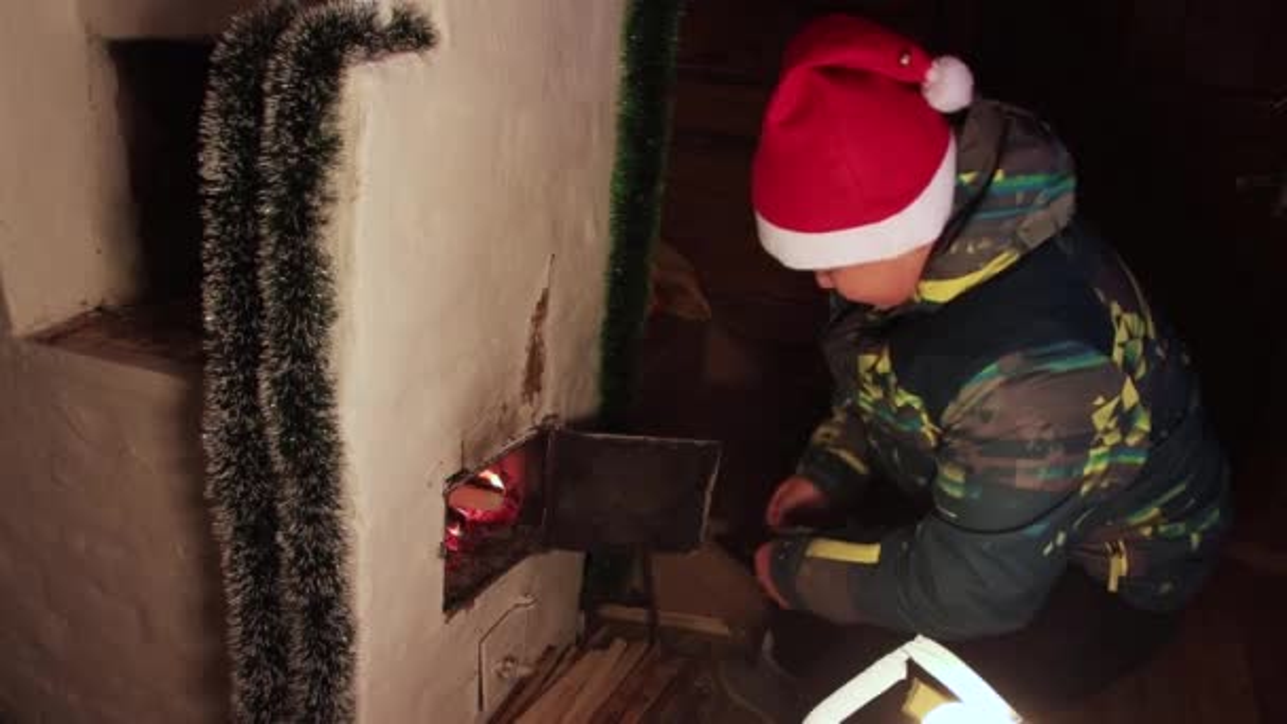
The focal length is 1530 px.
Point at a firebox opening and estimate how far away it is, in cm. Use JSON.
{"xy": [492, 519], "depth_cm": 193.0}
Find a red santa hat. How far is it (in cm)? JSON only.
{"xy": [856, 147], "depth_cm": 151.4}
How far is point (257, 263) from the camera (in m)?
1.429
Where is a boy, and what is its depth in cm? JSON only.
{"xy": [970, 358], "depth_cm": 157.8}
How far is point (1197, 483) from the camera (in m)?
1.772
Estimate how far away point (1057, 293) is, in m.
1.584
